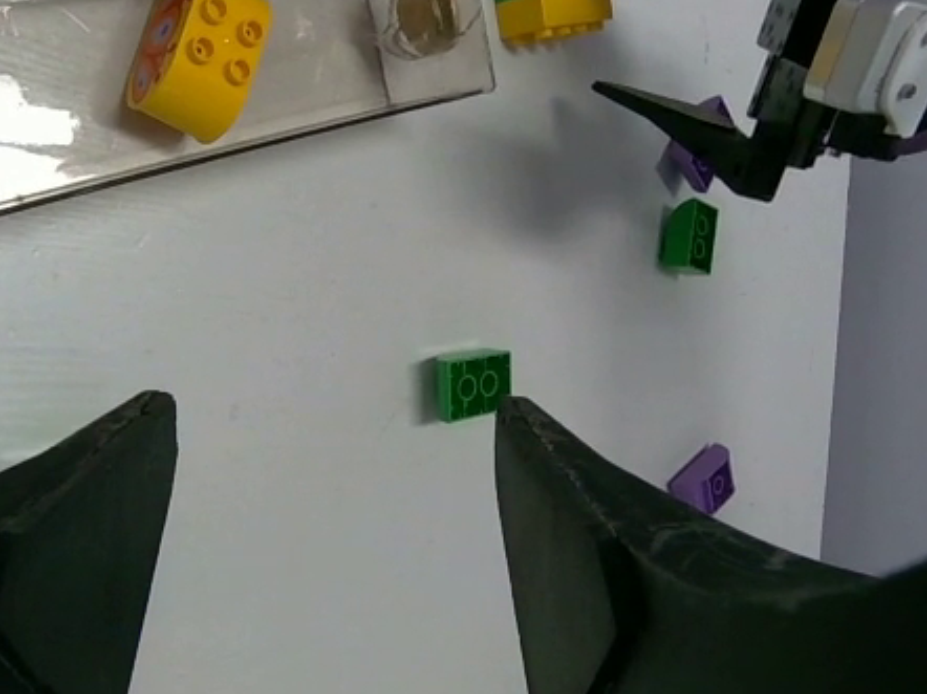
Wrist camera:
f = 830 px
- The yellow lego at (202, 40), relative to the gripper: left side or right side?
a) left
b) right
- a
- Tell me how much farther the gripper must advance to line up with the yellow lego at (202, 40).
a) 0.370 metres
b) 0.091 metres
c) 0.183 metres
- c
